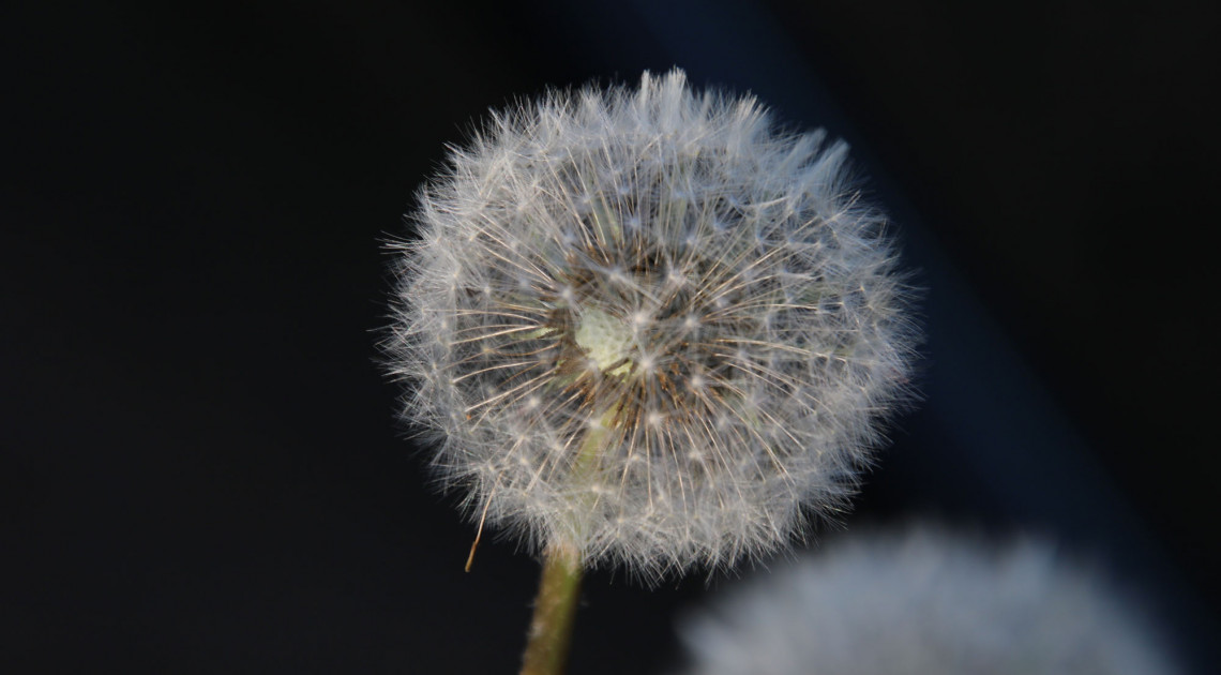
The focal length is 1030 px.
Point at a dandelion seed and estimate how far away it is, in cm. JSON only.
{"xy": [648, 327], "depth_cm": 7.8}
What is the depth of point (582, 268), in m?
0.081
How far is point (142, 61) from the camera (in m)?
0.097
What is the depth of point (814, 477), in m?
0.085
